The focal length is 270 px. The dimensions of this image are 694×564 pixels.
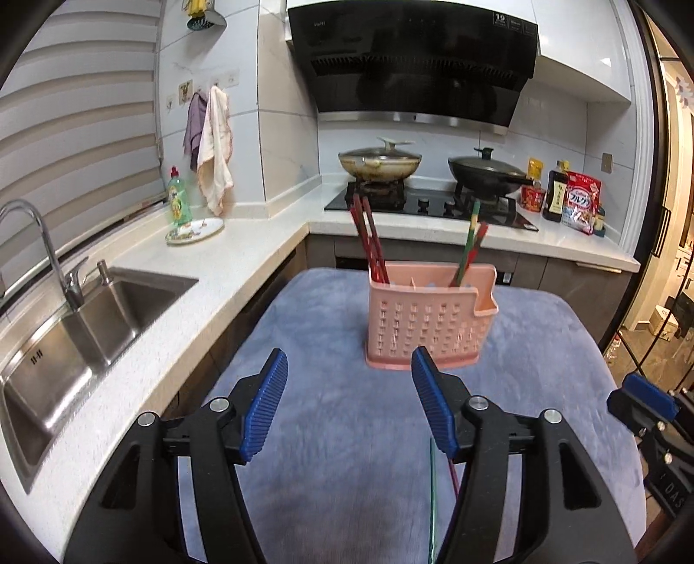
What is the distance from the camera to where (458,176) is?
871mm

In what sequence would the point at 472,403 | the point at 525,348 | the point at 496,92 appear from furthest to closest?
1. the point at 496,92
2. the point at 525,348
3. the point at 472,403

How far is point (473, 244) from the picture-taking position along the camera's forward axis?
0.334 m

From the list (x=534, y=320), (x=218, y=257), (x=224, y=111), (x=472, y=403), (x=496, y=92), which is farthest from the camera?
(x=496, y=92)

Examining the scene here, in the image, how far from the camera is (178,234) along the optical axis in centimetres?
71.0

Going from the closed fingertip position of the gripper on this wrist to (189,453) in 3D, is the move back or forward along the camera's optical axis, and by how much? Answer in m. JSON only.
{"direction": "back", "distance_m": 0.070}

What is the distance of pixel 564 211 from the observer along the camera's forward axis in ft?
2.744

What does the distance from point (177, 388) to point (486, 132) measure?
142.3cm

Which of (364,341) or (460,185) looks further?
(460,185)

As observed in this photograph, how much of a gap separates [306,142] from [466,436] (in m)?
1.210

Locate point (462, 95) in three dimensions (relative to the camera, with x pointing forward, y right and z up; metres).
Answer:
(0.837, 0.477, 0.776)

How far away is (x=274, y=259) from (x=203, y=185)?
1.405 feet

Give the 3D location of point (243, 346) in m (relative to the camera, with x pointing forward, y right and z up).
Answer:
(0.422, -0.178, -0.111)

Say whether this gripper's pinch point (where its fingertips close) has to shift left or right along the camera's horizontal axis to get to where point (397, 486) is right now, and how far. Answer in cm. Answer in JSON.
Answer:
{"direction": "right", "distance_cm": 5.5}

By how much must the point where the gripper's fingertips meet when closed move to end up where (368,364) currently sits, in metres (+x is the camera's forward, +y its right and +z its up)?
(0.257, 0.032, -0.090)

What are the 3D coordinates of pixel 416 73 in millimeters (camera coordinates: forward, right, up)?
(804, 274, 830)

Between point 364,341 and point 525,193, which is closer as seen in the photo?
point 364,341

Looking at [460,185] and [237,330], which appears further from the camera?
[460,185]

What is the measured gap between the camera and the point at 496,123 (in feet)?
2.967

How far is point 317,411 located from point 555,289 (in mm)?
887

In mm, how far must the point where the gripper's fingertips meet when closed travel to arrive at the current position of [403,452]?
225

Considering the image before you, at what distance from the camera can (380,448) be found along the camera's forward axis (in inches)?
10.68

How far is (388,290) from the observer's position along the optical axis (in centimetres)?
31.3

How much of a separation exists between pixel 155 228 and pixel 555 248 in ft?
4.525

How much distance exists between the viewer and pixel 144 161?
69.3cm

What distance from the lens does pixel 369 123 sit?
1100mm

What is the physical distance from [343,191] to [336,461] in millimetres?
1016
